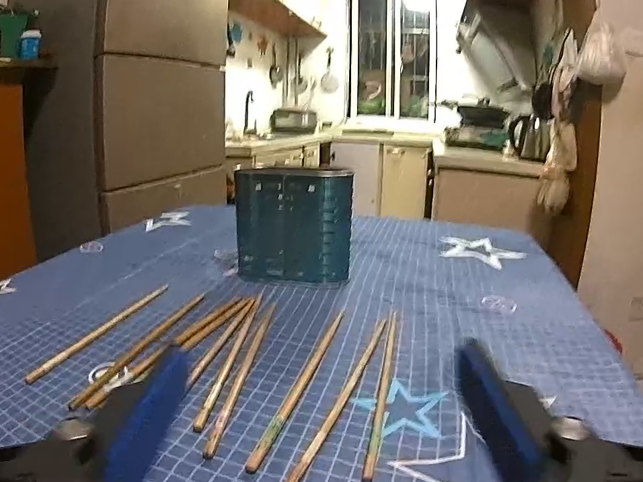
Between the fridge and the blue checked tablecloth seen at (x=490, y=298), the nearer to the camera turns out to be the blue checked tablecloth.
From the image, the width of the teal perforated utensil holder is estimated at 0.14 m.
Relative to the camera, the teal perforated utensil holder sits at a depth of 0.50 m.
